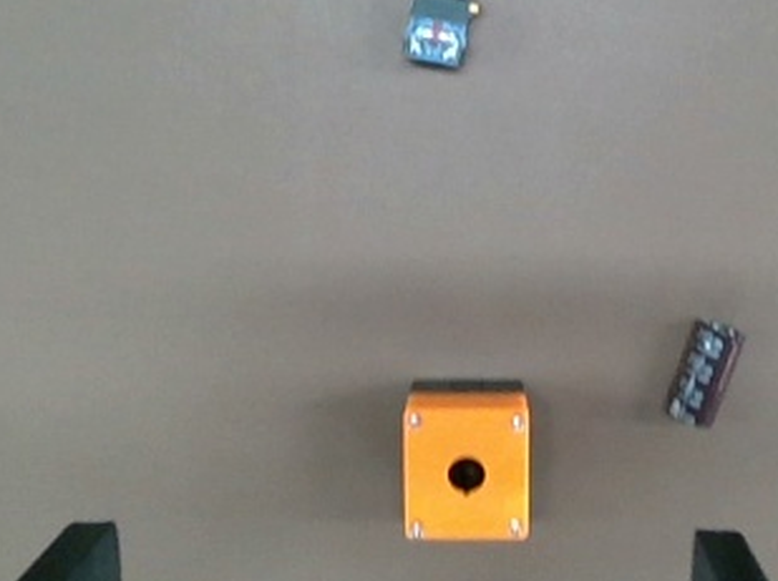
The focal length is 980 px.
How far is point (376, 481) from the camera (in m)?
0.629
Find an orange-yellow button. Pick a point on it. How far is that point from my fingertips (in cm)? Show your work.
Where the fingertips would meet: at (415, 554), depth ≈ 16.4 cm
Orange-yellow button: at (464, 428), depth ≈ 56.2 cm
Forward = object depth - fingertip depth = 56.2 - 16.4 = 39.8 cm
Right of the fingertips ≈ 0.2 cm
Down from the fingertips ≈ 7.2 cm
Distance = √(forward² + right² + down²) = √(39.8² + 0.2² + 7.2²) = 40.4 cm
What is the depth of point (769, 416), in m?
0.625
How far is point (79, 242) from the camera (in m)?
0.611
